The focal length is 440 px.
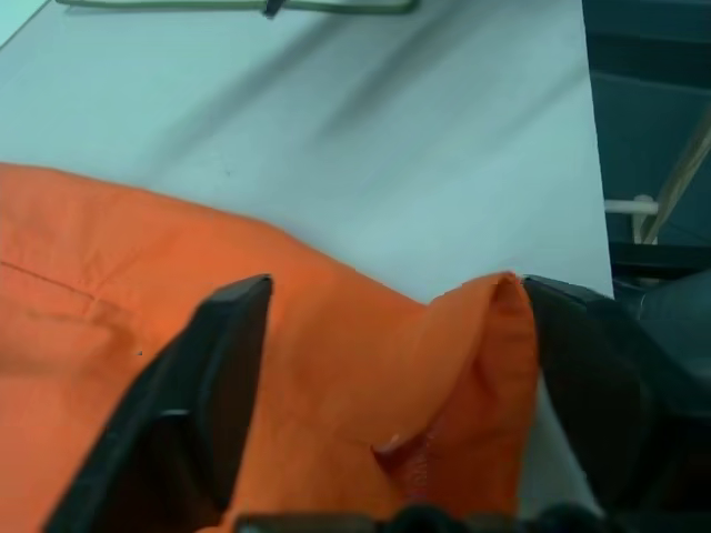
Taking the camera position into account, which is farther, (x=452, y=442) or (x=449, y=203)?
(x=449, y=203)

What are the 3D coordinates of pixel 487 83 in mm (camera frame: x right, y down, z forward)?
(56, -78, 183)

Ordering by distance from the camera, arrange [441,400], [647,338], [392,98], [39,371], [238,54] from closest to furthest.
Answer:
[647,338] → [441,400] → [39,371] → [392,98] → [238,54]

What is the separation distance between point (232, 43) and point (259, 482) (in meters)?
0.241

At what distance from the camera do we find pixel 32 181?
0.188 meters

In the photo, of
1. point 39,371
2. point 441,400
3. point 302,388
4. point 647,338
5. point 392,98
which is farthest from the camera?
point 392,98

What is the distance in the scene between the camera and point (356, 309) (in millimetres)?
122

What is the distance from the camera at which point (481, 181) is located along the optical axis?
15.5cm

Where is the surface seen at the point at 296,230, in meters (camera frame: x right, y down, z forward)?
(-0.021, -0.014, 0.162)

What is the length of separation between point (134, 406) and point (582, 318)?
0.245 feet

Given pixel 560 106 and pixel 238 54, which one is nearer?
pixel 560 106

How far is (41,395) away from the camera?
139 mm

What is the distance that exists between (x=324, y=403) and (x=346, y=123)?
124mm

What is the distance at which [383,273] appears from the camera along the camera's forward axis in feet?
0.469

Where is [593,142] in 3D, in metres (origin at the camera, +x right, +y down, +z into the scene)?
(0.085, -0.045, 0.154)

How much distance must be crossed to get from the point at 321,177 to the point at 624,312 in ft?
0.404

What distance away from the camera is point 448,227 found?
0.148m

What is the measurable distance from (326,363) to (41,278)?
0.400 feet

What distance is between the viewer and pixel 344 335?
0.118 meters

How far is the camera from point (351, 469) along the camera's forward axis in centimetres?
9.9

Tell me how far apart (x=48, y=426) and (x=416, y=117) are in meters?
0.170

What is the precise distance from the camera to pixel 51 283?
0.531 ft

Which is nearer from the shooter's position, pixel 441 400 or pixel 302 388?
pixel 441 400
